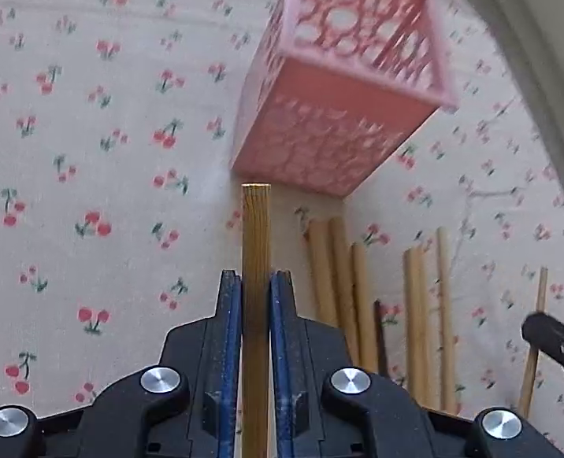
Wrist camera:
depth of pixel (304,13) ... 22.5 centimeters
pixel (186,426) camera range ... 7.1 centimeters
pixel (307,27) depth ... 22.9 centimeters
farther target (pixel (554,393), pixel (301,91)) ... Pixel (554,393)
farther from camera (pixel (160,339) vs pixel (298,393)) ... Pixel (160,339)
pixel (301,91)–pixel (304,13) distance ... 6.8 centimeters
